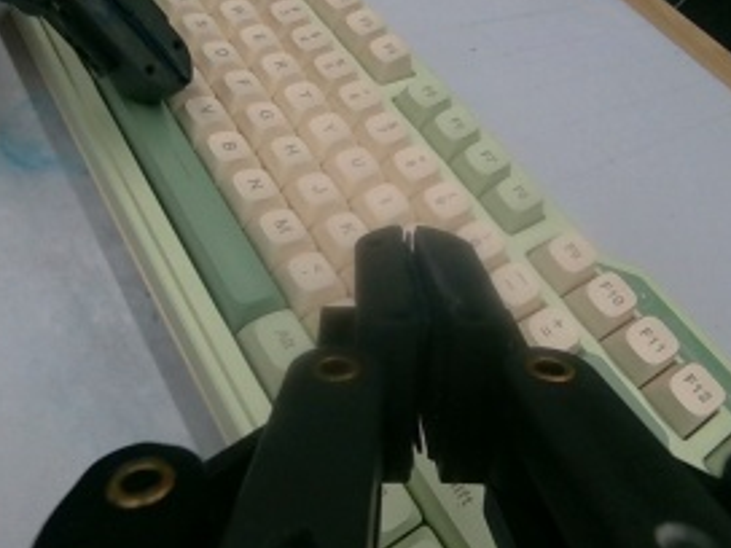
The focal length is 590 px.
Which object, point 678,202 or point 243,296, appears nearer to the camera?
point 243,296

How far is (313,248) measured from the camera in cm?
18.5

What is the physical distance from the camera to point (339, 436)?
62 millimetres

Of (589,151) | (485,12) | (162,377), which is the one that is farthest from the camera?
(485,12)

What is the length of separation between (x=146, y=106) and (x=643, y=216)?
22.9 centimetres

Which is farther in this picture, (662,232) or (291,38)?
(662,232)

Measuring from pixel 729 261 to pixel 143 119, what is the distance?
268mm

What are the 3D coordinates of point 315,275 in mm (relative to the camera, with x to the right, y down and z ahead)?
(-15, 0, 177)

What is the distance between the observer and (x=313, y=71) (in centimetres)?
23.1

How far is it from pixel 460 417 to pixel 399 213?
12.5cm

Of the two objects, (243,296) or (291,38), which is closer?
(243,296)

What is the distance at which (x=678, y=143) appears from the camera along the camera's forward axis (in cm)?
32.9

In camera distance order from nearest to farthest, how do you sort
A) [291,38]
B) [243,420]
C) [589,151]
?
1. [243,420]
2. [291,38]
3. [589,151]

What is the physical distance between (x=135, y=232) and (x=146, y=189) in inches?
0.60

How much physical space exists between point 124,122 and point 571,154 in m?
0.21

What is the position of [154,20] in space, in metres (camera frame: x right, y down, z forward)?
(-0.070, -0.084, 0.190)

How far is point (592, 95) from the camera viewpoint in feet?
1.10

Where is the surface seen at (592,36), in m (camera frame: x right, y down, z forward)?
(0.148, -0.156, 0.378)

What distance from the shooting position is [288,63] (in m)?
0.23

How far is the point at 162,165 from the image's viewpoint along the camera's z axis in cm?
18.8

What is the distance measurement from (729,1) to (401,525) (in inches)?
77.41

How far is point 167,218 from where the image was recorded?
0.19 m

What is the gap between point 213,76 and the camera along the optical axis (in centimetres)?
22.1
